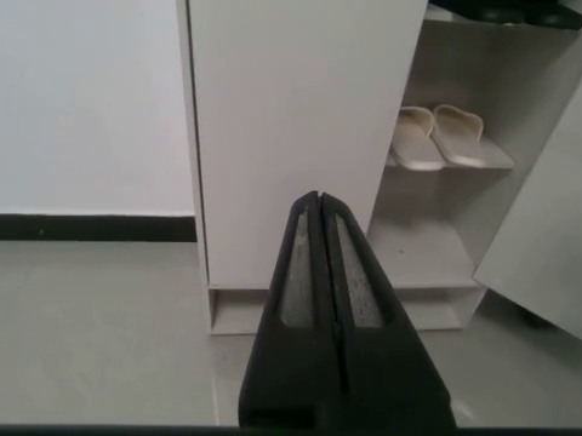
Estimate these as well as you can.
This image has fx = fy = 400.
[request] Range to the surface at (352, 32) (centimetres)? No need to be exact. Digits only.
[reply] 37
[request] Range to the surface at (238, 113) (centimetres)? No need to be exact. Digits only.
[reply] 41
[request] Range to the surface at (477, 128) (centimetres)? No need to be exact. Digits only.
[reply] 60
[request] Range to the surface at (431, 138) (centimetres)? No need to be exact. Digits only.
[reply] 58
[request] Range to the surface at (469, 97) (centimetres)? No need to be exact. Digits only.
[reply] 69
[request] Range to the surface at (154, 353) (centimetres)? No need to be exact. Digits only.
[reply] 64
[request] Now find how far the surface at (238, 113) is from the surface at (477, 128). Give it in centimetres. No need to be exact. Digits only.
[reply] 38
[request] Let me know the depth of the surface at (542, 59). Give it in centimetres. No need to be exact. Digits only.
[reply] 51
